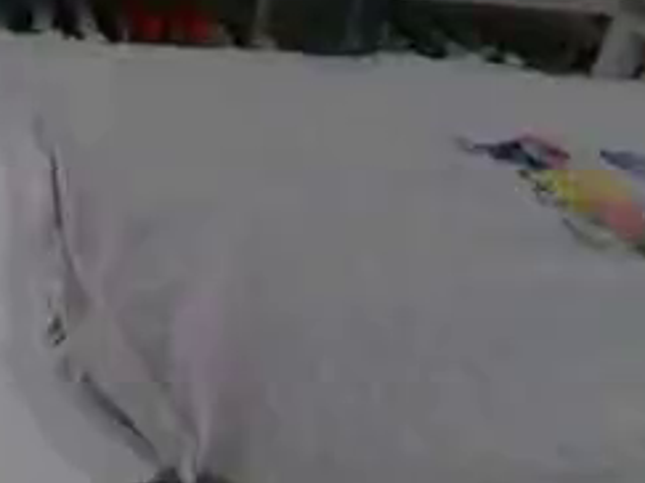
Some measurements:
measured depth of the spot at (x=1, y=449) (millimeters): 222
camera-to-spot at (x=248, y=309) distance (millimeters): 299
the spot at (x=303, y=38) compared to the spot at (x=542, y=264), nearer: spot at (x=542, y=264)
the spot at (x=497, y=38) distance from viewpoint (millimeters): 1744
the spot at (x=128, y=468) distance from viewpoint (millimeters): 228
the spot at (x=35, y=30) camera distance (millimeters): 1280
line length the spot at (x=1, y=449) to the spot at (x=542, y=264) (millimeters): 243
